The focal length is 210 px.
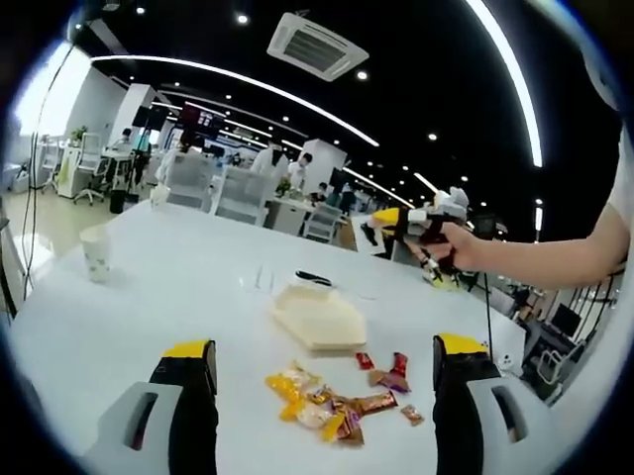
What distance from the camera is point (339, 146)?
5.363 metres

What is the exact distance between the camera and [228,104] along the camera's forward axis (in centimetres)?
404.1

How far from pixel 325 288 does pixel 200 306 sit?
1.224 ft

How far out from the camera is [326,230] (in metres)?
3.259

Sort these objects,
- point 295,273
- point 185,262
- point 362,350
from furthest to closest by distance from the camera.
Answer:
1. point 295,273
2. point 185,262
3. point 362,350

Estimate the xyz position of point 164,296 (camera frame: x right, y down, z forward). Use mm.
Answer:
(-281, 97, 293)

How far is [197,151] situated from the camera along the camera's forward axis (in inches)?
61.21

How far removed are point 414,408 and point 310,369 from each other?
0.193m

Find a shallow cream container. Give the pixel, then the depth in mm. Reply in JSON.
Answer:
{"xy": [317, 317], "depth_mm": 441}

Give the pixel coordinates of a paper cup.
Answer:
(96, 252)

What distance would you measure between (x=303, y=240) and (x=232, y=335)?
0.810 m

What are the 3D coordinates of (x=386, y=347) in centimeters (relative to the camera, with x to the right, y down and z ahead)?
(14.8, 23.8, 41.6)

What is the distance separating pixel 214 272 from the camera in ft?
1.482

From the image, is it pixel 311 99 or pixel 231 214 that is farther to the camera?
pixel 311 99

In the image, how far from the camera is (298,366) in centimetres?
27.7

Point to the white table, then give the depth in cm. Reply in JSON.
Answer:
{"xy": [168, 297], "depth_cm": 29.6}

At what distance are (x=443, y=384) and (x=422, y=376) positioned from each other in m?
0.380

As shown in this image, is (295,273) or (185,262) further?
(295,273)

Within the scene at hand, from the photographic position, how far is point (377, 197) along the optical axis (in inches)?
208.89

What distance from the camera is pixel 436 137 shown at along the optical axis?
10.403ft
